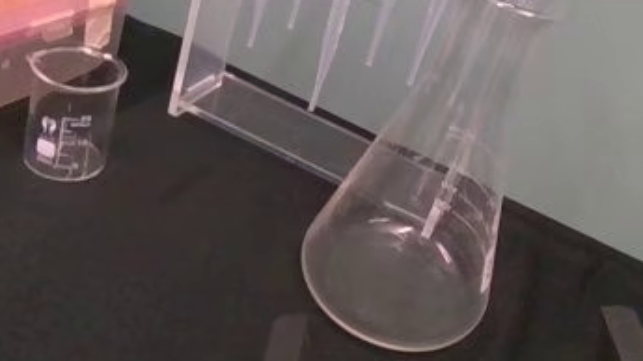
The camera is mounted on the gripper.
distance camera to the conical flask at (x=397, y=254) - 33 centimetres
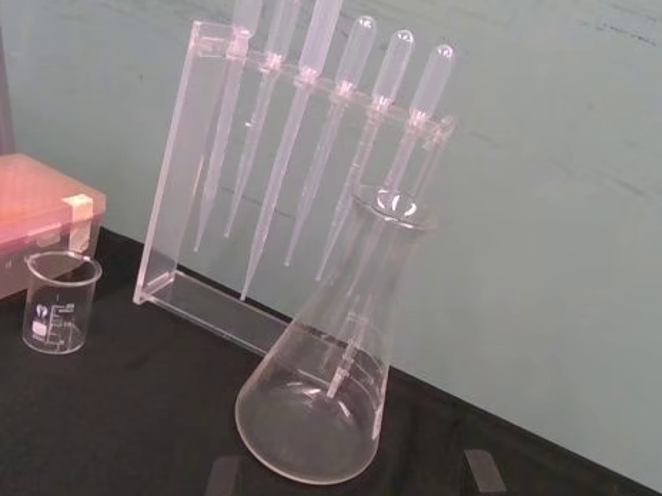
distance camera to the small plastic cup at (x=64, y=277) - 33 centimetres
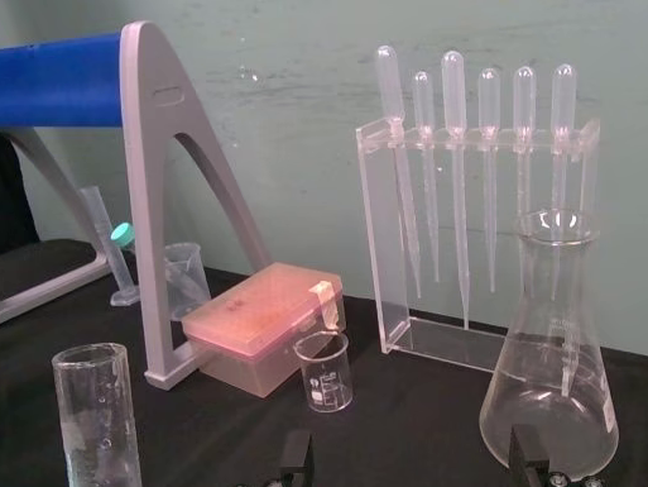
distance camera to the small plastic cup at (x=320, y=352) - 38 centimetres
